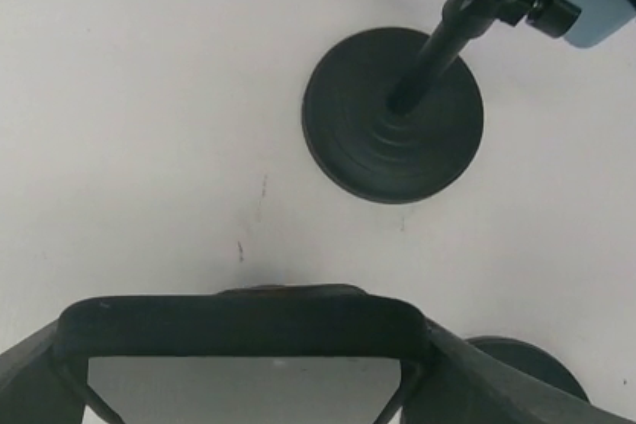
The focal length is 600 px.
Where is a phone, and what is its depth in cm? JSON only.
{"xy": [241, 409], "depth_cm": 13.4}
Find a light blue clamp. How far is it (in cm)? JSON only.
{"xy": [594, 6], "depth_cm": 23.4}
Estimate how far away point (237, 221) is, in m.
0.360
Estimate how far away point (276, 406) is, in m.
0.132
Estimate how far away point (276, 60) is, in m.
0.378
